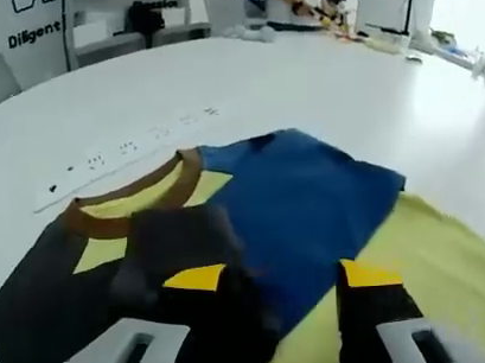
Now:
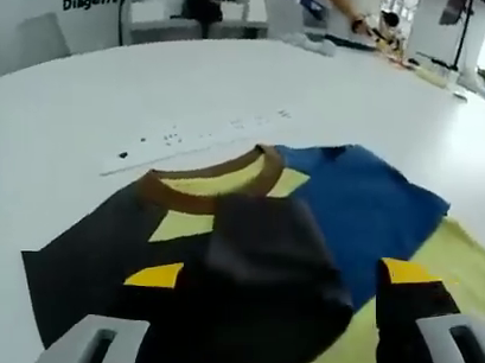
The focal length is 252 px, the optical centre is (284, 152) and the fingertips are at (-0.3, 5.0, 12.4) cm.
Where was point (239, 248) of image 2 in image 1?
[147, 270]
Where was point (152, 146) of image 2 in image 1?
[78, 173]
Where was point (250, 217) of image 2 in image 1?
[161, 234]
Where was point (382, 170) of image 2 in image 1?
[319, 152]
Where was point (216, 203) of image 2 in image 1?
[130, 224]
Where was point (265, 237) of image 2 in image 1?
[176, 253]
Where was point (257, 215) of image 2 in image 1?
[170, 230]
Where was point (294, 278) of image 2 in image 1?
[207, 296]
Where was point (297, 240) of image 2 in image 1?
[211, 250]
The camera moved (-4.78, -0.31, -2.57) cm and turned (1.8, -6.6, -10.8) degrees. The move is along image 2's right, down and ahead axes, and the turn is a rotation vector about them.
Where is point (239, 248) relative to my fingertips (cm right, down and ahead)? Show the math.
Same point in image 1: (147, 270)
Lens distortion: too large to triangulate
Estimated depth: about 15.5 cm
Right of the camera: about -2.9 cm
Down from the camera: about 6.3 cm
Offset = (right, down, depth) - fingertips = (-2.9, 6.3, 15.5) - (-0.3, 5.0, 12.4) = (-2.6, 1.3, 3.1) cm
Would closing now pinch that exact spot? no
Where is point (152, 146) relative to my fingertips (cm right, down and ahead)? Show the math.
Same point in image 1: (78, 173)
Lens distortion: too large to triangulate
Estimated depth: about 24.4 cm
Right of the camera: about -14.1 cm
Down from the camera: about -0.7 cm
Offset = (right, down, depth) - fingertips = (-14.1, -0.7, 24.4) - (-0.3, 5.0, 12.4) = (-13.8, -5.7, 12.0) cm
Would closing now pinch that exact spot? no
